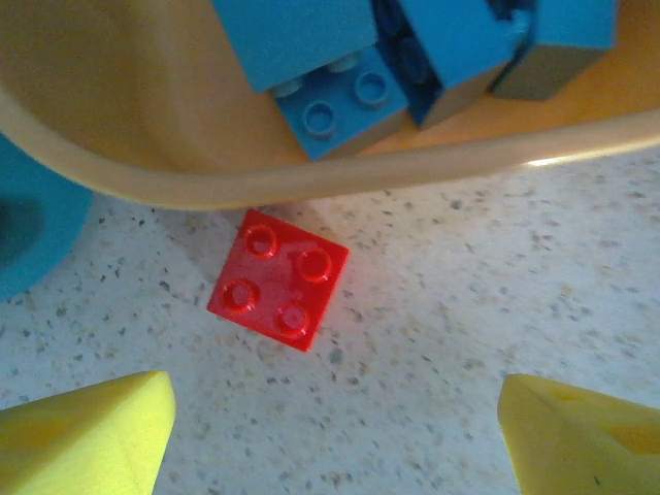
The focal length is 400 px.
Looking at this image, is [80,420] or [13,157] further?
[13,157]

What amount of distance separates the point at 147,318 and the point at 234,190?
86mm

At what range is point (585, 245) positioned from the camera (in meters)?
0.13

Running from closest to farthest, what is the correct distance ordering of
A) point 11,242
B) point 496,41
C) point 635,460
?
point 635,460
point 496,41
point 11,242

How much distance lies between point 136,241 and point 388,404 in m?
0.10

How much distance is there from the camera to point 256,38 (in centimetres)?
8.8

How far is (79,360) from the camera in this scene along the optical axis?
0.13 metres

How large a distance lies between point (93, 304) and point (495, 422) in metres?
0.14

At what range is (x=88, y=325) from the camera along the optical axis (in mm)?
131

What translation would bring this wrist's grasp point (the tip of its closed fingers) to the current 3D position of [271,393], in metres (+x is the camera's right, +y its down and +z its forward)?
(-0.020, 0.013, 0.036)

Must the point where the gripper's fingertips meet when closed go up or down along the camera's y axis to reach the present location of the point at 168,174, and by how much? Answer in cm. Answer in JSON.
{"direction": "up", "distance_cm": 4.6}

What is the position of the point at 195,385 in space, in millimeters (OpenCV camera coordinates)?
(-44, 45, 130)

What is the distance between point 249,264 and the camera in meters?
0.11

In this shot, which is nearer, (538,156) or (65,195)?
(538,156)

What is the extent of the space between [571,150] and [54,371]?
0.514 ft

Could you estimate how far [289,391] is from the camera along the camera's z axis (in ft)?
0.42

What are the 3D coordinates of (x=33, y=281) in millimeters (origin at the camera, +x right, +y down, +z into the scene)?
(-93, 11, 125)

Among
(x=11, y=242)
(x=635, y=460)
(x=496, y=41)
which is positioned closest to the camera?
(x=635, y=460)

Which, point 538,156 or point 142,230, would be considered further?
point 142,230

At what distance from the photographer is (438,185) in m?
0.13

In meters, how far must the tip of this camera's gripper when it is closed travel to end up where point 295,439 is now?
0.05

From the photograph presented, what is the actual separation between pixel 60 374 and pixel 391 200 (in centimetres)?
12.3

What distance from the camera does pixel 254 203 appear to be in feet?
0.22

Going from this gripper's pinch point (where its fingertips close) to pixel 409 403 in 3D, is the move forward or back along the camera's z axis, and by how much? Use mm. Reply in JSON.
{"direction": "forward", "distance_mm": 35}

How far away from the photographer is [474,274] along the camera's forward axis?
0.426 feet

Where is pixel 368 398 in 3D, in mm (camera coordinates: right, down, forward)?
(12, 49, 128)

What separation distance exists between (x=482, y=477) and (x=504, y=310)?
0.175 ft
